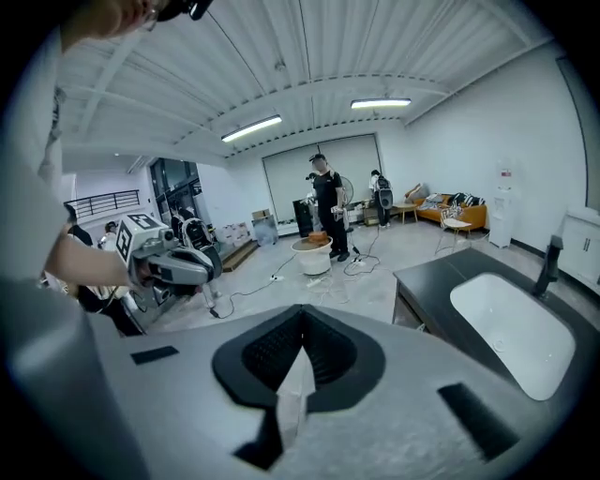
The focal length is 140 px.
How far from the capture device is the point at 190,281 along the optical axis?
174 mm

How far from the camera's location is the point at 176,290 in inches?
7.76

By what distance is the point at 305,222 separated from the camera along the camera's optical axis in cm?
401.1

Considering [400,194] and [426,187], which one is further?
[400,194]

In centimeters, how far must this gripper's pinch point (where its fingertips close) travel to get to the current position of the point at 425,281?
55.5

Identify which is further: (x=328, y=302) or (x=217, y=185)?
(x=217, y=185)

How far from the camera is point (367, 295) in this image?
1.379 m

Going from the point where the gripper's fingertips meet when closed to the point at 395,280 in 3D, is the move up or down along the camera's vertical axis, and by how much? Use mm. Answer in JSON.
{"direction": "down", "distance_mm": 500}

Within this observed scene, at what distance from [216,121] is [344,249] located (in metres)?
3.304

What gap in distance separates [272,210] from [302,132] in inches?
101.80

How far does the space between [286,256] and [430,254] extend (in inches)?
103.63

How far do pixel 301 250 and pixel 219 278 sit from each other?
6.237ft

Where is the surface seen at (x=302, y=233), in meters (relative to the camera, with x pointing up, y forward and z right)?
(0.015, 4.121, 0.025)

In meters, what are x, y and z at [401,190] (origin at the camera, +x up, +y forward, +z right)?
(1.319, 3.647, 3.028)

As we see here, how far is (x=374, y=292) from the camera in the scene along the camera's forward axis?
1.397 m

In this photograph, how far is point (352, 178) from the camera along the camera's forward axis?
13.248ft

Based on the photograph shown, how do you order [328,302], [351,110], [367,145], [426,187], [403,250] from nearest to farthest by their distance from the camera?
[328,302] → [403,250] → [351,110] → [426,187] → [367,145]

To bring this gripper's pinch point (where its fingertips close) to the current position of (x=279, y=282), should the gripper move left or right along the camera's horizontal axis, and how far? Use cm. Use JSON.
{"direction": "left", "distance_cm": 31.9}

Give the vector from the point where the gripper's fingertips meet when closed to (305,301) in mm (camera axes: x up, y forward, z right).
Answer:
(-722, 1431, 49)

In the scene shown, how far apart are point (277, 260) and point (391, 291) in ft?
7.158

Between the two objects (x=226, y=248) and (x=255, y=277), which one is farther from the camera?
(x=226, y=248)

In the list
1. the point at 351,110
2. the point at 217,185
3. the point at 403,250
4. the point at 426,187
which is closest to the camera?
the point at 403,250

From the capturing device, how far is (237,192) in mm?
4380

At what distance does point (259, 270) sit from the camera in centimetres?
260.6

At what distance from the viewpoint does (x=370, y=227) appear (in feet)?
11.778

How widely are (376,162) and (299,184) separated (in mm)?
2491

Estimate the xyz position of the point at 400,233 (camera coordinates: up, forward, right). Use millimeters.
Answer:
(10, 2677, 2138)
